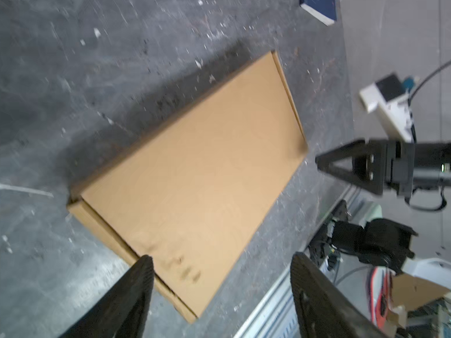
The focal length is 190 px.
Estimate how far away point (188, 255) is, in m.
0.190
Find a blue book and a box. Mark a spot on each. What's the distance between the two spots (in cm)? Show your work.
Blue book: pixel (320, 4), depth ≈ 42.8 cm
Box: pixel (179, 203), depth ≈ 18.4 cm
Offset in the image plane ≈ 43.7 cm
Depth offset = 42.8 - 18.4 = 24.4 cm
Distance = √(offset in the image plane² + depth offset²) = √(43.7² + 24.4²) = 50.1 cm
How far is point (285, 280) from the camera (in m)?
0.384
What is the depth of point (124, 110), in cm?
19.9
